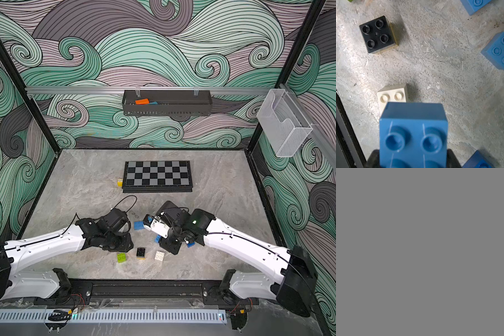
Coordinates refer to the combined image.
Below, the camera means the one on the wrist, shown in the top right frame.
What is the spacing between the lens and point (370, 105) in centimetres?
22.7

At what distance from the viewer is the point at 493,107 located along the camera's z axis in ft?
0.762

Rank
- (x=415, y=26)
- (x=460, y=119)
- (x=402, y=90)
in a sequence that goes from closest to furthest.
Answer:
(x=402, y=90) → (x=415, y=26) → (x=460, y=119)

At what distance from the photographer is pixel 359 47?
0.700 ft

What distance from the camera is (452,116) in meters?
0.233

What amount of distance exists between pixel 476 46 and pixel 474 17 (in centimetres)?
3.4

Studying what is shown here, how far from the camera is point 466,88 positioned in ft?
0.744

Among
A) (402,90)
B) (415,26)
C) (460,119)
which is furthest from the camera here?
(460,119)

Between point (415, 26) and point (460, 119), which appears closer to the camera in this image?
point (415, 26)

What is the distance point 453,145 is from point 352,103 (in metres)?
0.151

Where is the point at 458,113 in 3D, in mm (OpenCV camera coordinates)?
(52, 36, 232)

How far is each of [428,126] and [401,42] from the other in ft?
0.491

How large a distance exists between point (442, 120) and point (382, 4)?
17.6cm

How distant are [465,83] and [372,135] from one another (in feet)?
0.476

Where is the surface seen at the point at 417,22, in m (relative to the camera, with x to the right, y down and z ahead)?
(-0.003, -0.077, 0.210)

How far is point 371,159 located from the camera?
0.290ft

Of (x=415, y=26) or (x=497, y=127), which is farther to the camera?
(x=497, y=127)

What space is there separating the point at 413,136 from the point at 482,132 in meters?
0.179

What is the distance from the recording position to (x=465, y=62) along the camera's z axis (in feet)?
0.725

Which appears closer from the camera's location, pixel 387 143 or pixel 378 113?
pixel 387 143

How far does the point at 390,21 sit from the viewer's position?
0.684 feet

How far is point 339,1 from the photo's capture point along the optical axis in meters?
0.202

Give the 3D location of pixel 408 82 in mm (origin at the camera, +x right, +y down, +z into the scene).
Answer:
(-16, -3, 223)
